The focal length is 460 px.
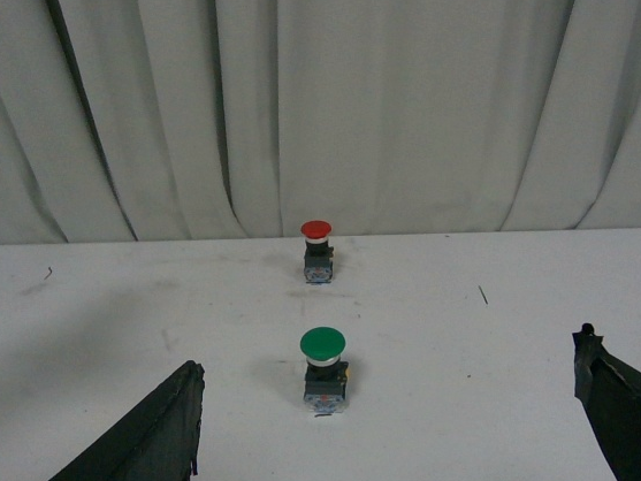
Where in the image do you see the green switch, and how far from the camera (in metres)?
(323, 371), 0.379 metres

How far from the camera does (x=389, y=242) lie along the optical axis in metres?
0.684

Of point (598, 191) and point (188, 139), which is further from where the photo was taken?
point (598, 191)

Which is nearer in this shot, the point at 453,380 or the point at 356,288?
the point at 453,380

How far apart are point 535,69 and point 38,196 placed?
704 millimetres

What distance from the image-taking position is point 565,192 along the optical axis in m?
0.643

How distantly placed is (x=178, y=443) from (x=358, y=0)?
52.5 cm

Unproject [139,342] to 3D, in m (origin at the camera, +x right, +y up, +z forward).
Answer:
(-0.201, -0.114, 0.511)

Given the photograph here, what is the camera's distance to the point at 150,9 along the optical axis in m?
0.523

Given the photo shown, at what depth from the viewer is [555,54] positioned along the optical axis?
54.3cm

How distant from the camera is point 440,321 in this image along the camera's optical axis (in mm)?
516

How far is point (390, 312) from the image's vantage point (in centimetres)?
53.5

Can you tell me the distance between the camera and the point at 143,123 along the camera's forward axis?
0.603m

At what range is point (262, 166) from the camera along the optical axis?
0.629 meters

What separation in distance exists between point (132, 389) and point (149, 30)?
1.296 ft

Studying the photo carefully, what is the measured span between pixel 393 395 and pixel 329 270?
203 mm

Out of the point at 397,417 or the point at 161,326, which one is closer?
the point at 397,417

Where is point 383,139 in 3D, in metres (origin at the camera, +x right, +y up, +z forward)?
(0.083, 0.131, 0.602)
